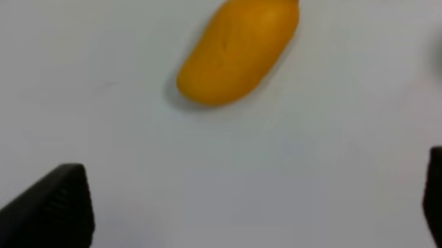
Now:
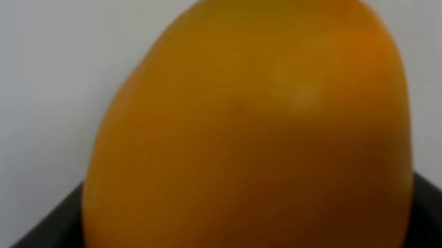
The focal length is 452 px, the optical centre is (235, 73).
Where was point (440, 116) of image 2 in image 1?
[322, 59]
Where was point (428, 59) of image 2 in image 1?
[323, 35]
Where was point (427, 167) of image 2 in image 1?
[312, 80]
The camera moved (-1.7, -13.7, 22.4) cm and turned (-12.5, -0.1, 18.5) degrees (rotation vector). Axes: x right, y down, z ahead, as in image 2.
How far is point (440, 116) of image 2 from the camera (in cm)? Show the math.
In image 1: (322, 59)
Lens distortion: small
With the camera's turn undone = (322, 59) rotated by (12.5, 0.1, -18.5) degrees = (301, -69)
Parallax in y = -69 - 116 = -185 px
Pixels from centre = -69 - 73 = -142 px
Depth = (focal length × move down - pixels from centre × move ahead) / parallax = (452 × (-13.7) - (-142) × 22.4) / (-185) = (-6192.4 - (-3180.8)) / (-185) = -3011.6 / (-185) = 16.3 cm
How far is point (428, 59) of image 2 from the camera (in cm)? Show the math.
In image 1: (323, 35)
Lens distortion: small
With the camera's turn undone = (323, 35) rotated by (12.5, 0.1, -18.5) degrees = (294, -94)
Parallax in y = -94 - 59 = -153 px
Pixels from centre = -94 - 73 = -167 px
Depth = (focal length × move down - pixels from centre × move ahead) / parallax = (452 × (-13.7) - (-167) × 22.4) / (-153) = (-6192.4 - (-3740.8)) / (-153) = -2451.6 / (-153) = 16.0 cm
